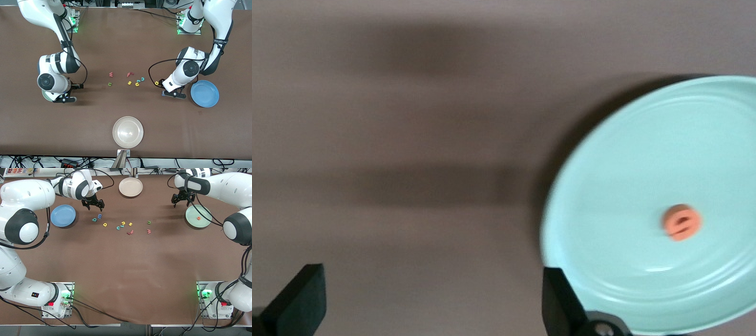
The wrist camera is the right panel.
distance, fingertips to the green plate located at [612, 196]: 15.0 centimetres
